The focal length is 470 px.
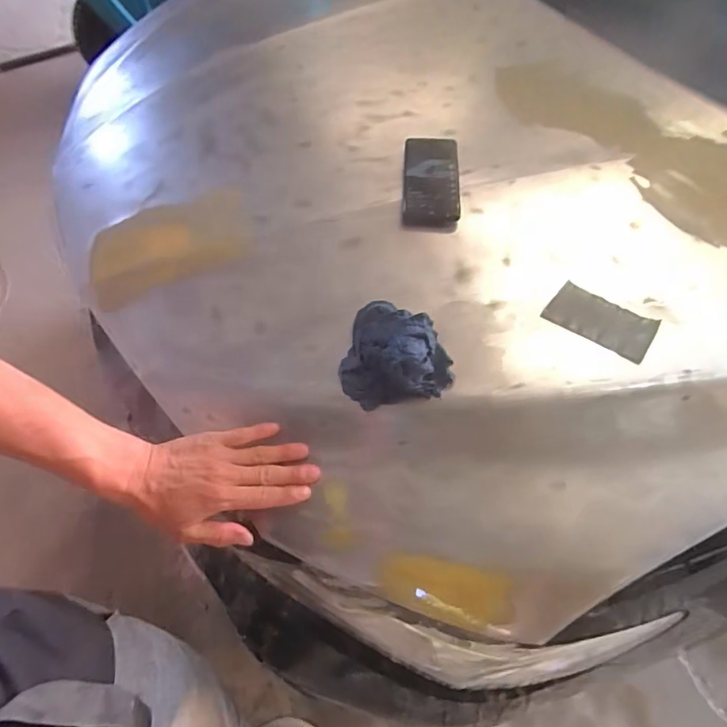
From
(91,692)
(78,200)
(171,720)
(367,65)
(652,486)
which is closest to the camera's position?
(91,692)

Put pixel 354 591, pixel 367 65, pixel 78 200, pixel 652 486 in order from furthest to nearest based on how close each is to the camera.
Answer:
pixel 367 65
pixel 78 200
pixel 354 591
pixel 652 486

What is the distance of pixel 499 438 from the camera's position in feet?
1.633

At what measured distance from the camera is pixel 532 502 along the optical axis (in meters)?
0.480

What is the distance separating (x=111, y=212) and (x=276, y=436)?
475 millimetres

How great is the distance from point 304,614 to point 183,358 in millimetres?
450

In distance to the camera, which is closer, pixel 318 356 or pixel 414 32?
pixel 318 356

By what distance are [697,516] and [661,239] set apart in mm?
360

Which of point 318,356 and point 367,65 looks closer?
point 318,356

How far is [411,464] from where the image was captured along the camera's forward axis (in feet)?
1.649

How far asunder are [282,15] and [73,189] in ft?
2.371

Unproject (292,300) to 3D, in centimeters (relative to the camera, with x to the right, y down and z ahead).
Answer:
(-9.0, -8.1, 60.0)

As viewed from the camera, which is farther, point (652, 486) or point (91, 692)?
point (652, 486)

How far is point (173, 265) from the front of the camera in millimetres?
641

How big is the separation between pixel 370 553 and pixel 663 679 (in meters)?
1.248

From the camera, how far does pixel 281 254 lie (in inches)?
24.68

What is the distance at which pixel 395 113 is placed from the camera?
2.554 ft

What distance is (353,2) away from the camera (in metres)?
1.140

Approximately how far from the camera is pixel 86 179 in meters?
0.800

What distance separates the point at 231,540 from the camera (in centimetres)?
48.6

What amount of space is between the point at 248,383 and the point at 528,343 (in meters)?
0.327

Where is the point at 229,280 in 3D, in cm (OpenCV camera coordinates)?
(-17.7, -11.0, 61.9)

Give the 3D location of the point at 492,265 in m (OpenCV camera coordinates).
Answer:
(0.166, -0.126, 0.606)
